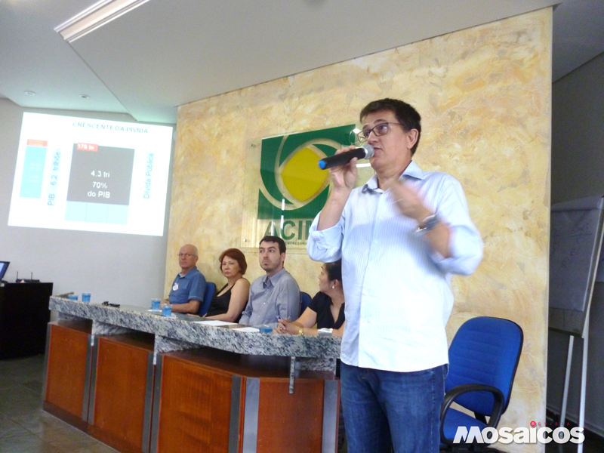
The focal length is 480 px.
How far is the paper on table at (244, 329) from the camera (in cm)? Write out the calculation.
Edge pixels: (233, 329), (259, 329)
True span: about 12.1 cm
Span in the image = 259 - 233 = 26 px
Distance from the camera = focal length * true span / span in the image = 480 * 12.1 / 26 = 223.4 cm
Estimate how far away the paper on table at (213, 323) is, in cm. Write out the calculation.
Edge pixels: (194, 322), (237, 322)
True span: about 21.8 cm
Span in the image = 237 - 194 = 43 px
Distance from the camera = focal length * true span / span in the image = 480 * 21.8 / 43 = 243.3 cm
